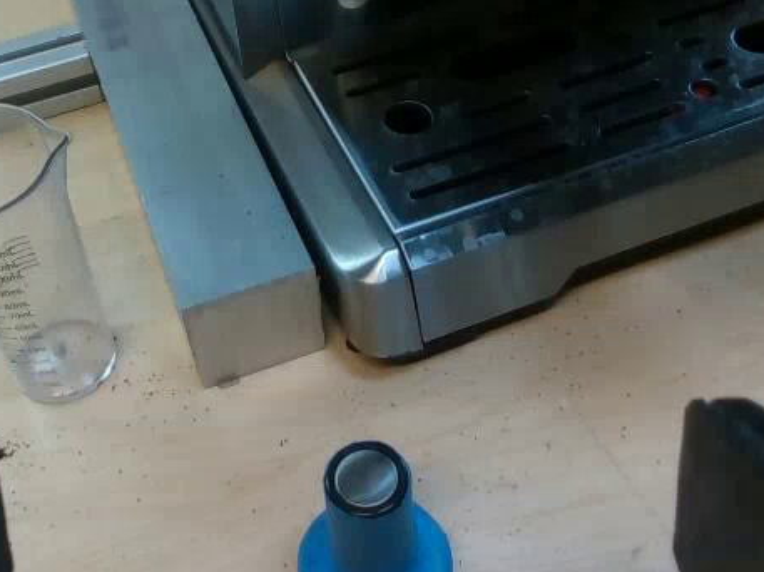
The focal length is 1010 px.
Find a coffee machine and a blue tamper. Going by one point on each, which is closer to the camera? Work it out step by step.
Coffee machine: pixel (565, 106), depth ≈ 39.4 cm
Blue tamper: pixel (375, 557), depth ≈ 29.8 cm
Depths: 29.8 < 39.4
Closer to the camera: blue tamper
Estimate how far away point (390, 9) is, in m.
0.435
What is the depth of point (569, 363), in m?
0.383
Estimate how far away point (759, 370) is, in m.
0.374
